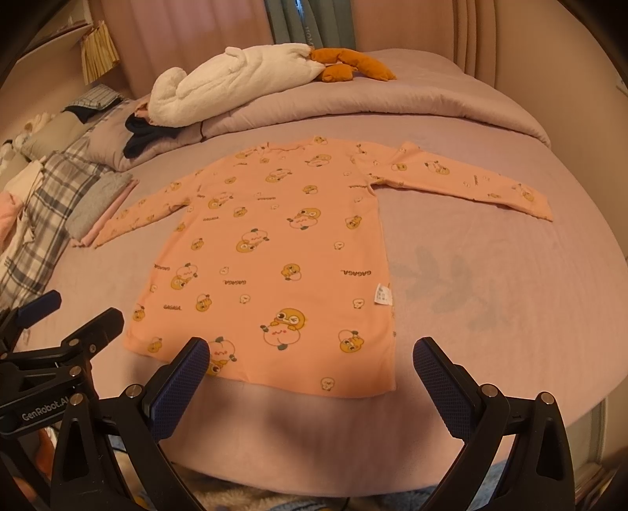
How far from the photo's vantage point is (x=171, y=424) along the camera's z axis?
0.212 feet

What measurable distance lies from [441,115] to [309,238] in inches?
21.79

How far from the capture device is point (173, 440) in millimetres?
181

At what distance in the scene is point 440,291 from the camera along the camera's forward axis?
0.799 feet

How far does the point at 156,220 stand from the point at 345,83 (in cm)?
62.7

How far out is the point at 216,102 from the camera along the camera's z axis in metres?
0.509

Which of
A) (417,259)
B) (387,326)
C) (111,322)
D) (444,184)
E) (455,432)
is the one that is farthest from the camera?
(444,184)

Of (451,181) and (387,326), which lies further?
(451,181)

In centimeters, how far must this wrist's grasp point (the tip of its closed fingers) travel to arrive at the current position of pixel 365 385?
11.1

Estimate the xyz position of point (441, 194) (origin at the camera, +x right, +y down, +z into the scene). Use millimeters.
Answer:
(203, -118, 333)

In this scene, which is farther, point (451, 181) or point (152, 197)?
point (152, 197)

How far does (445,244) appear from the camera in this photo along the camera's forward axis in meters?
0.279

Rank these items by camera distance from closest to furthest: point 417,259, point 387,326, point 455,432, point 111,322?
1. point 455,432
2. point 111,322
3. point 387,326
4. point 417,259

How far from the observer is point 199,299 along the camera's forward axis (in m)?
0.284

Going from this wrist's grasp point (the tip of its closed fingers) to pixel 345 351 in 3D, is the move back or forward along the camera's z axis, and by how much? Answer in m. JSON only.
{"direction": "forward", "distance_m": 0.094}

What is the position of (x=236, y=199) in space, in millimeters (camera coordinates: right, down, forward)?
(-134, -122, 395)

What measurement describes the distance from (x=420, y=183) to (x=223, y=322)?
351 millimetres

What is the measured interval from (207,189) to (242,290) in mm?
265

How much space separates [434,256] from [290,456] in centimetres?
27.1

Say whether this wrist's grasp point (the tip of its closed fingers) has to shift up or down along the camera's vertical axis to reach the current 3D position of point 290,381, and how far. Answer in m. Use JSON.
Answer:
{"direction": "down", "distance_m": 0.071}

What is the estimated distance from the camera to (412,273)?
0.263 m

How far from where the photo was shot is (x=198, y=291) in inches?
11.52

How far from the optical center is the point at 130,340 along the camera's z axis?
25.9cm

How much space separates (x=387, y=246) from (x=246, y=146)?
44.7 centimetres

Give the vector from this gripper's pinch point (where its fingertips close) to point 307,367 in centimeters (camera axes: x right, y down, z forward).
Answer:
(-0.7, 5.8, 9.0)

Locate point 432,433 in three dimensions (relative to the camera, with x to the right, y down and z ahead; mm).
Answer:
(108, 149, 162)

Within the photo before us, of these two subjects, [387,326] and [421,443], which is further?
[387,326]
